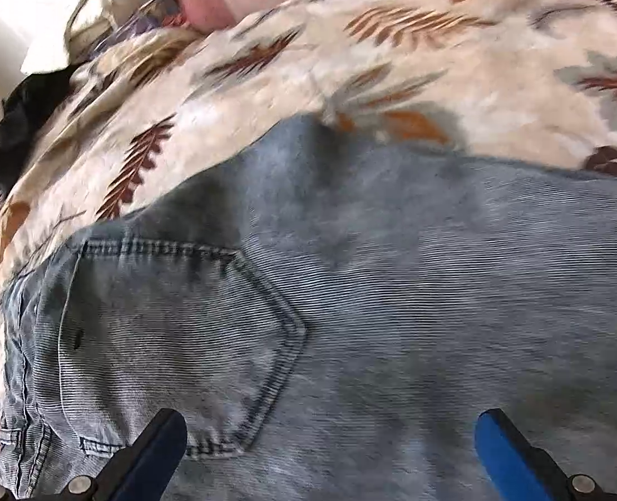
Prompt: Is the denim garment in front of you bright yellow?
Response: No, the denim garment is a faded grey-blue.

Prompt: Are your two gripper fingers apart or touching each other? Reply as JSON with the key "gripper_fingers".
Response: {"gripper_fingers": "apart"}

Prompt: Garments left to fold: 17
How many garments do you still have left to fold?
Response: 17 garments

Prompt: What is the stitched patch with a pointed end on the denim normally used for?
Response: It is a pocket, normally used for carrying small items.

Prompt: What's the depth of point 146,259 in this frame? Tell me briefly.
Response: Roughly 164 millimeters from the viewpoint.

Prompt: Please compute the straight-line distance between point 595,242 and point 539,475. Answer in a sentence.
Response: It comes to 118 millimeters.

